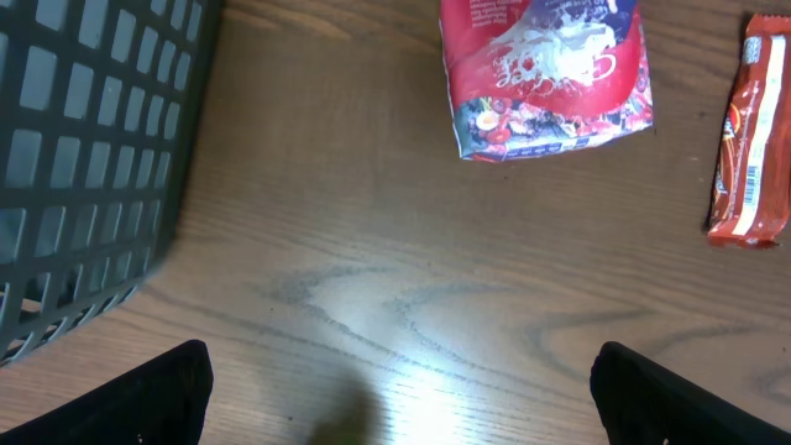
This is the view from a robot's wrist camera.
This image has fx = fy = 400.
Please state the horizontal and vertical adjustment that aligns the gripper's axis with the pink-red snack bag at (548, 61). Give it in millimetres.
99 millimetres right, 52 millimetres up
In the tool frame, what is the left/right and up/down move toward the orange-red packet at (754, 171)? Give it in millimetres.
279 millimetres right, 28 millimetres down
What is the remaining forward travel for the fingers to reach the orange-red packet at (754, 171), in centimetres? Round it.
23 centimetres
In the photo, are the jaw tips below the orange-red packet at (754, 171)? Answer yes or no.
yes
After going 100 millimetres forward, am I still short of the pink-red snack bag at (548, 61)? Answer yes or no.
yes
